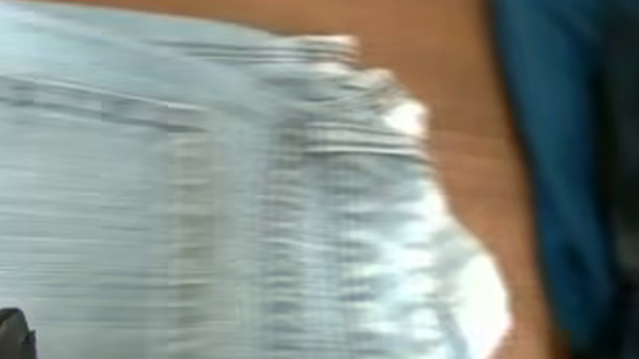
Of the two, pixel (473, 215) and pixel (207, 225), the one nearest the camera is pixel (207, 225).
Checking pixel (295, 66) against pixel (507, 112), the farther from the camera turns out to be pixel (507, 112).
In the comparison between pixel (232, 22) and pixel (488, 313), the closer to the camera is pixel (232, 22).
